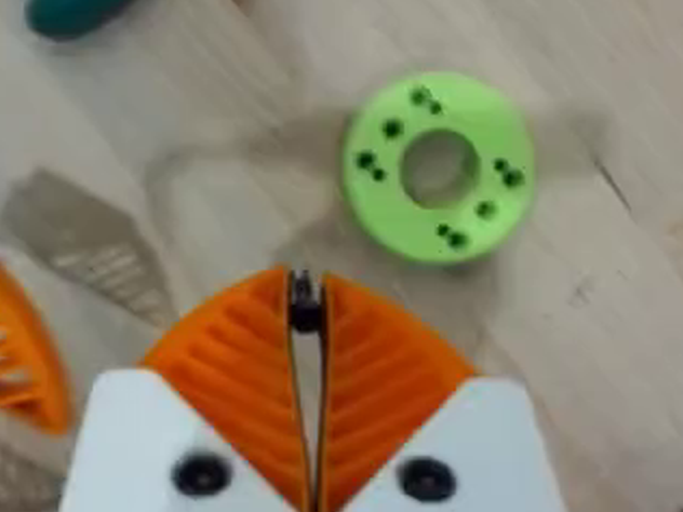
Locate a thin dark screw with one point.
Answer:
[301, 305]

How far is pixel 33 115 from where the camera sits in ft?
1.241

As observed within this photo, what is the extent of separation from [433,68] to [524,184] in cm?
7.0

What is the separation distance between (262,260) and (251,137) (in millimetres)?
61

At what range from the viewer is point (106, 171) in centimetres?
38.4

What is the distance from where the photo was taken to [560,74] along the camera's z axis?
1.263 feet

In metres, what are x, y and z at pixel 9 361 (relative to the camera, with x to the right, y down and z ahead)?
(-0.099, 0.032, 0.231)

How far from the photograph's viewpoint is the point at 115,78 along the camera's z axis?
377 mm

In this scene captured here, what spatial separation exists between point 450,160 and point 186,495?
0.281 meters

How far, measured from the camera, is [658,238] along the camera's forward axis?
40.0 centimetres

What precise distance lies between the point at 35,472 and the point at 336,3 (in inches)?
11.25

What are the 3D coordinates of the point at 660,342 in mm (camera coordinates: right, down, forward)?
(160, 44, 409)

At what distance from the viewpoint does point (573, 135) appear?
39.0 centimetres

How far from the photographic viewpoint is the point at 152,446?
0.469 feet

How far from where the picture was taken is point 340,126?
1.261ft

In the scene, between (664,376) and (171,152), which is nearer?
(171,152)
